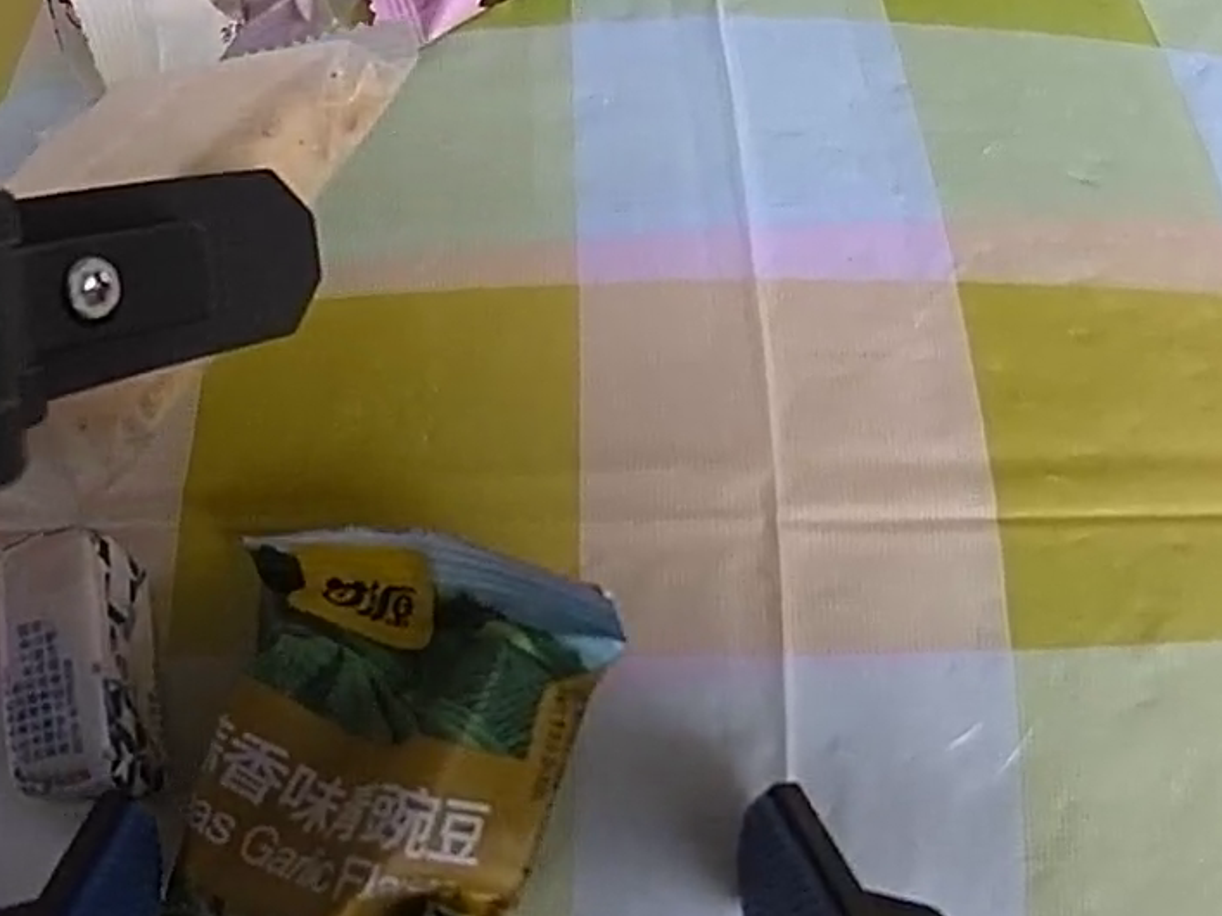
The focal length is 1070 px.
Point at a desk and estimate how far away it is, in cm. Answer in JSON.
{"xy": [1151, 479], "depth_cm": 12.6}
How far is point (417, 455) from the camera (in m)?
0.146
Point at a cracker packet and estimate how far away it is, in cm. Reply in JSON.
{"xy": [253, 133], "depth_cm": 11.8}
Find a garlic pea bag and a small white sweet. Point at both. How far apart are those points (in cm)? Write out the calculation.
Garlic pea bag: pixel (400, 773), depth ≈ 10.4 cm
Small white sweet: pixel (75, 690), depth ≈ 12.1 cm
Offset in the image plane ≈ 4.0 cm
Depth offset = 12.1 - 10.4 = 1.7 cm
Total distance = sqrt(offset in the image plane^2 + depth offset^2) = sqrt(4.0^2 + 1.7^2) = 4.3 cm
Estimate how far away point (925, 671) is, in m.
0.124
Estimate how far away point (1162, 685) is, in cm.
11.7
